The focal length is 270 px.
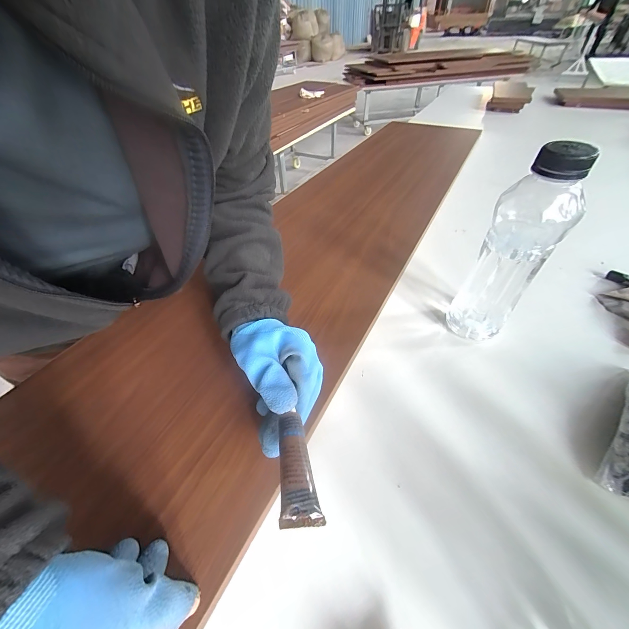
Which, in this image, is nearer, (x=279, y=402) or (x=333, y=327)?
(x=279, y=402)

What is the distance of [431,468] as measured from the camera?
267 millimetres

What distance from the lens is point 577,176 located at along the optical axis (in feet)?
0.735

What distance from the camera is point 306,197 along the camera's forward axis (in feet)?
2.139

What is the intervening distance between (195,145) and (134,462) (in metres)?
0.279

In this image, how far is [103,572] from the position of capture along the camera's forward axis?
158mm

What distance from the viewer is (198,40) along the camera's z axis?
156 millimetres

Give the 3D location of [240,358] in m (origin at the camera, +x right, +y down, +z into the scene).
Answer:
(-0.068, 0.040, 0.253)

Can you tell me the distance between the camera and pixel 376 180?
0.729 m

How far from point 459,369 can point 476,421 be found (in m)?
0.062

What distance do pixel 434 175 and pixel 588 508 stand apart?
0.738m

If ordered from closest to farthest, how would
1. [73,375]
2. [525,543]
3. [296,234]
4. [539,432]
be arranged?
[525,543] → [539,432] → [73,375] → [296,234]

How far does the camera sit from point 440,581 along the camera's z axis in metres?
0.216

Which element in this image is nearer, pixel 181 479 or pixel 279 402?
pixel 279 402

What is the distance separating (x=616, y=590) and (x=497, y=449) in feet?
0.360

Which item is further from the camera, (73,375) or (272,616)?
(73,375)

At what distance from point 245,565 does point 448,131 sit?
4.091ft

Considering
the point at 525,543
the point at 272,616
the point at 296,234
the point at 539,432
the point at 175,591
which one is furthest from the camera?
the point at 296,234

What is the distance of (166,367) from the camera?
0.335m

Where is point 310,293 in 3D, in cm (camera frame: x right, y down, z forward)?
(-0.6, -3.3, 42.0)

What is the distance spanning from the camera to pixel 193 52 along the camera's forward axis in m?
0.159

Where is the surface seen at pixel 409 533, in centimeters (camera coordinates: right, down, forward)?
(8.1, 18.7, 23.4)

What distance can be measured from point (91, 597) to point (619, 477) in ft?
1.339
